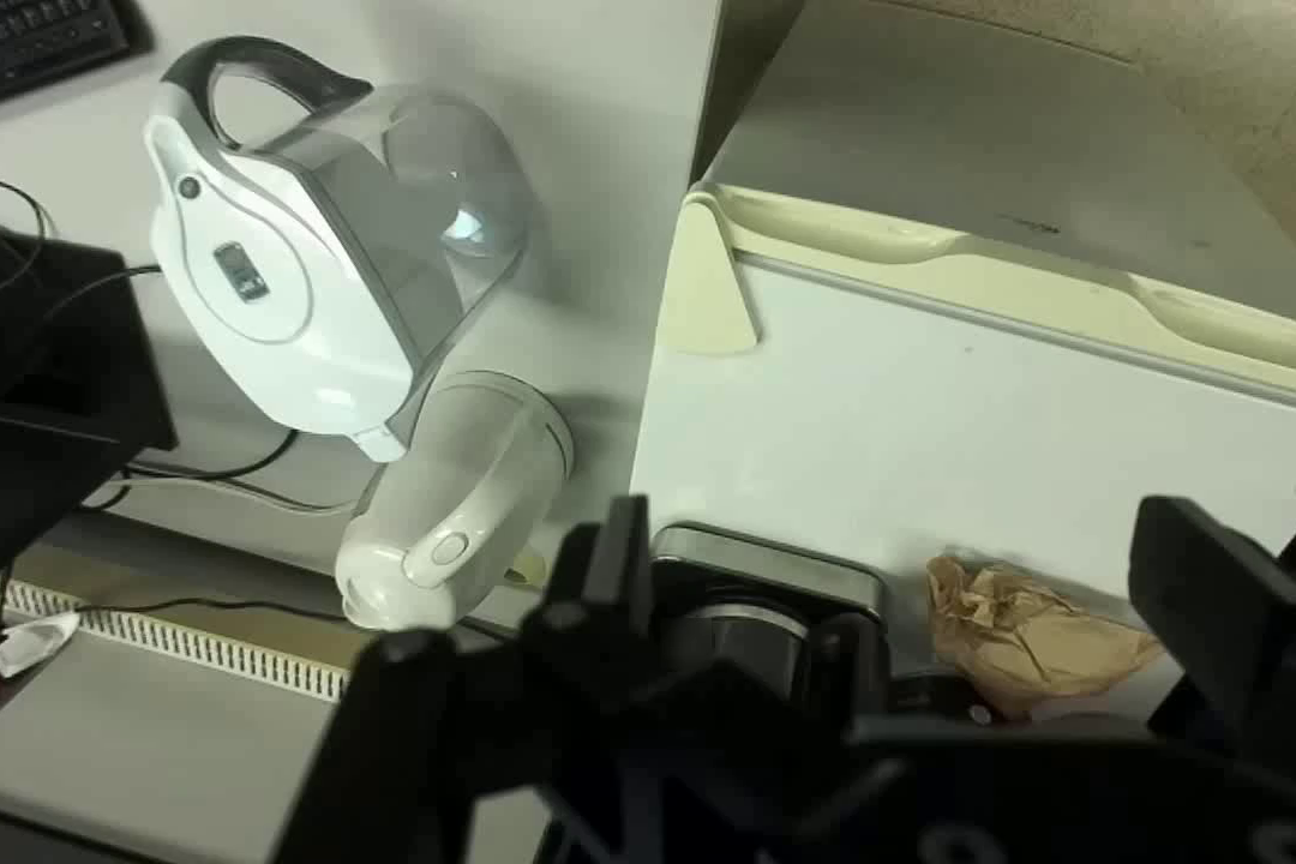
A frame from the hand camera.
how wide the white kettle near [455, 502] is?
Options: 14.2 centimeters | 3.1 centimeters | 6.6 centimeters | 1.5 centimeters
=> 14.2 centimeters
